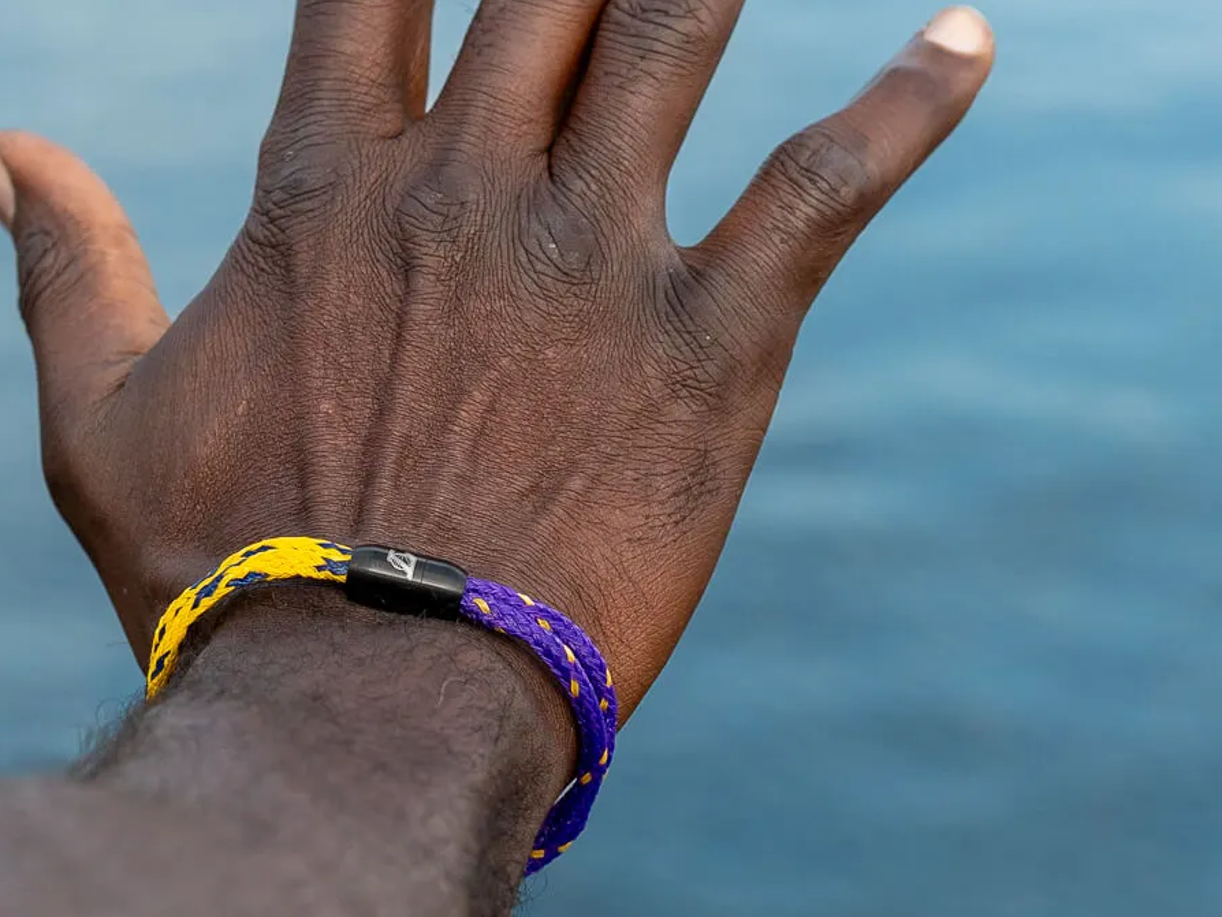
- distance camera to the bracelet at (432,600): 0.502 m.
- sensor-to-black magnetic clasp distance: 0.502 m.
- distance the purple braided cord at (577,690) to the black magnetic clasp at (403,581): 0.034 m.
